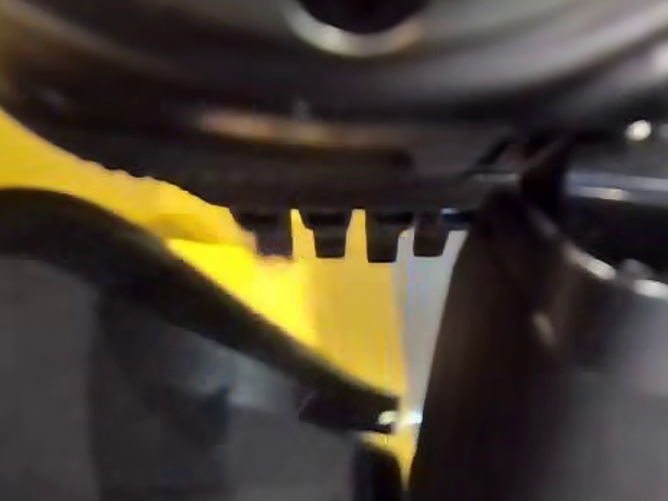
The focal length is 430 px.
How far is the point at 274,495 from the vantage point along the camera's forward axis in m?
0.117

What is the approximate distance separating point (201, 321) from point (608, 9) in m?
0.114

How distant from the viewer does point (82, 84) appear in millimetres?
54

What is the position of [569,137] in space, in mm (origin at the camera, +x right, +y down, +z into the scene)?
(29, -14, 53)

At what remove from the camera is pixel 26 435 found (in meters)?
0.095

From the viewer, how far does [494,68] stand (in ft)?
0.157

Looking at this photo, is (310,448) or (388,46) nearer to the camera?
(388,46)

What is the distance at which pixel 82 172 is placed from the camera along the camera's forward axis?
0.438 ft

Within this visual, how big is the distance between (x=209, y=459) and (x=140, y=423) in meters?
0.021

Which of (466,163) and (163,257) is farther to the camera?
(163,257)

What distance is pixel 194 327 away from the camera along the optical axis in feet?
0.406

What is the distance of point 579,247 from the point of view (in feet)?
0.154

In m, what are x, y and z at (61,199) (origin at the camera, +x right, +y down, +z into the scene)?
(-0.072, -0.013, 0.121)

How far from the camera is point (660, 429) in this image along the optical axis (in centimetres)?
4.5

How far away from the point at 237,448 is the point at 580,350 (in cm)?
10.2

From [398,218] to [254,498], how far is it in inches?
3.35

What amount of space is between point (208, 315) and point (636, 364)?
0.353 ft

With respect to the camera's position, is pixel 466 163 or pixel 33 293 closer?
pixel 466 163

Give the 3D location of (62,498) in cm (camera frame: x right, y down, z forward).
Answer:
(-6.1, 5.6, 9.7)

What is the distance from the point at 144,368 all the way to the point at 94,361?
0.012 metres

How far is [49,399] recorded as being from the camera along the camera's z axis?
10.1cm
